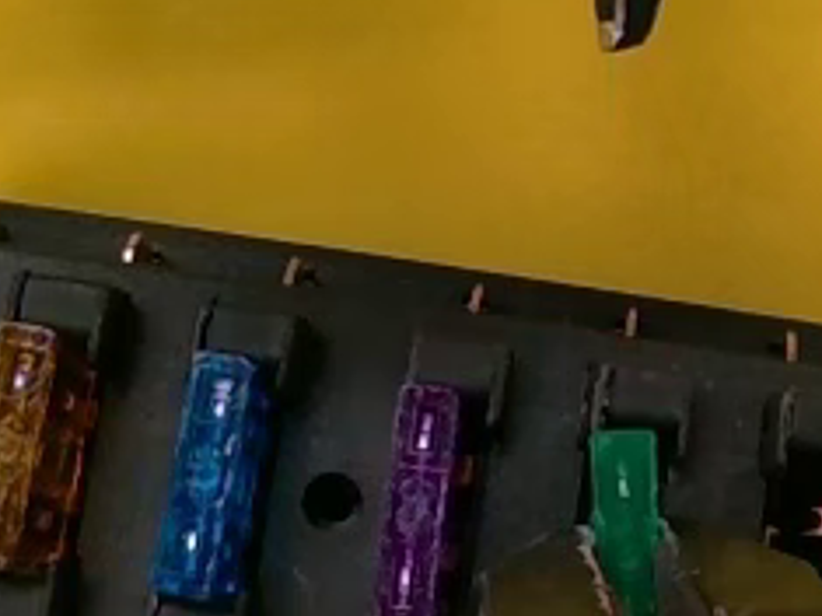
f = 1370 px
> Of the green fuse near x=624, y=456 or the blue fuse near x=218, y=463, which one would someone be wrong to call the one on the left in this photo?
the green fuse
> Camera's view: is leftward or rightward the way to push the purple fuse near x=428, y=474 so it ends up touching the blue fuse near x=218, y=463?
leftward
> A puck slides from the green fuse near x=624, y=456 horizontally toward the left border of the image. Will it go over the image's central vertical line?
yes
